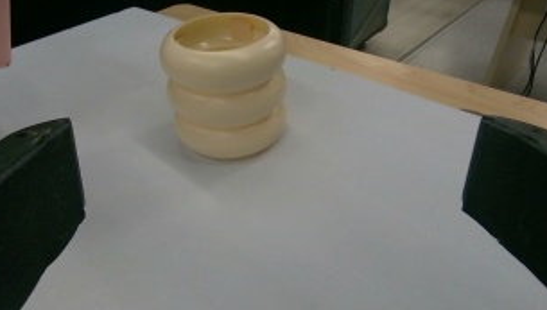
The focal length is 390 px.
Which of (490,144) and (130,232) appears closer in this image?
(490,144)

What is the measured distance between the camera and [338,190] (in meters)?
0.307

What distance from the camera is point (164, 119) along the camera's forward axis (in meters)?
0.385

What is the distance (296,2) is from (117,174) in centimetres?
138.1

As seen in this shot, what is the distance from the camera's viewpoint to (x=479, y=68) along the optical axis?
1.926 m

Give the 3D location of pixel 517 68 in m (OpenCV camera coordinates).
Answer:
(1.068, -0.381, 1.771)

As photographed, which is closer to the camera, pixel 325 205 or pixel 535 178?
pixel 535 178

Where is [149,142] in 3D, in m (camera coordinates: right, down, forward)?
(-0.116, -0.012, 0.356)

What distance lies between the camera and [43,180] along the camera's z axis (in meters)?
0.070

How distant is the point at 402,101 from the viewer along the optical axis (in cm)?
40.4

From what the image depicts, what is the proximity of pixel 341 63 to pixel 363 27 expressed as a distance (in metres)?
1.520

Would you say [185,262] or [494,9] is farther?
[494,9]

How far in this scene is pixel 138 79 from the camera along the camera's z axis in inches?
17.71

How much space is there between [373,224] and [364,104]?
15.8 cm

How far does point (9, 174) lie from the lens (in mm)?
62

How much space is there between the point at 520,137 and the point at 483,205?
1.8 centimetres

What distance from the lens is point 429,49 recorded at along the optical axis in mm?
2099

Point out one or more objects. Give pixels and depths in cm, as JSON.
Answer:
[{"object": "cup", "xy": [225, 85], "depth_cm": 28.3}]
